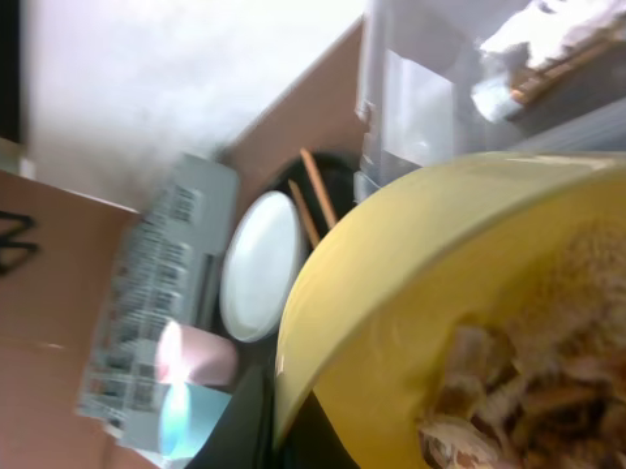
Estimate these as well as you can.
Report the depth value at point (505, 43). Tell me briefly.

Maybe 0.31 metres.

Report the depth value at point (5, 185). Tell me briefly.

Maybe 1.02 metres.

Report the depth value at point (121, 383). Tell me briefly.

Maybe 0.88 metres.

Report the depth value at point (179, 278). Tell me briefly.

Maybe 0.64 metres.

Report the depth value at point (202, 211). Tell me briefly.

Maybe 0.69 metres.

Report the depth value at point (171, 412). Tell me briefly.

Maybe 0.45 metres.

Distance, point (5, 185) to point (202, 211)? Tell me briefly.

0.70 metres or so.

